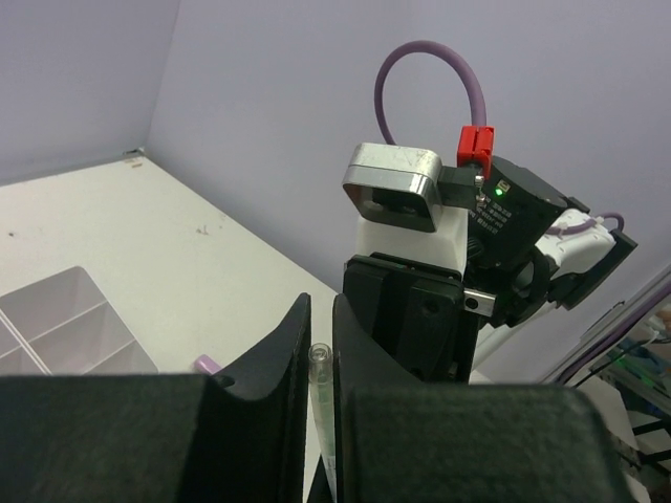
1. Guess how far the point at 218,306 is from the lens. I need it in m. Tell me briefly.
The point at 218,306 appears at a camera distance of 0.692 metres.
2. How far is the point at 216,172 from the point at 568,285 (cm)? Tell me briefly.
From the point at 216,172 to the point at 568,285 it is 74.2 centimetres.
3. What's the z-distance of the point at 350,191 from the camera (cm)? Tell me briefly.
From the viewpoint of this photo, the point at 350,191 is 18.6 centimetres away.
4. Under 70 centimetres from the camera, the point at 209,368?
yes
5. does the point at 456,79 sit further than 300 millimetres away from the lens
yes
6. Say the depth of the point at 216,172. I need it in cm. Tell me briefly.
The range from the camera to the point at 216,172 is 92.7 centimetres.
